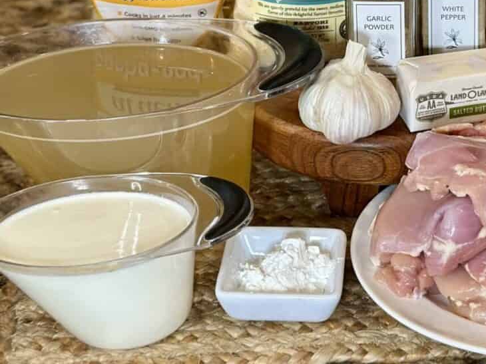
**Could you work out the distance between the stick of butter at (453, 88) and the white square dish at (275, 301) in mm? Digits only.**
175

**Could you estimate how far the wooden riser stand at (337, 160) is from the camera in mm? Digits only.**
983

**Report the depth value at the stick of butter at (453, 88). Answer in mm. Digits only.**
977

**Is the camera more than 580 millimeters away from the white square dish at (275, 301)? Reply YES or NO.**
YES

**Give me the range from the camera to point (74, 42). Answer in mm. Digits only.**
1052

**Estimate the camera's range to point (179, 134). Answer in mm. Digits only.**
957

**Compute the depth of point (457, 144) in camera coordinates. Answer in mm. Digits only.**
930

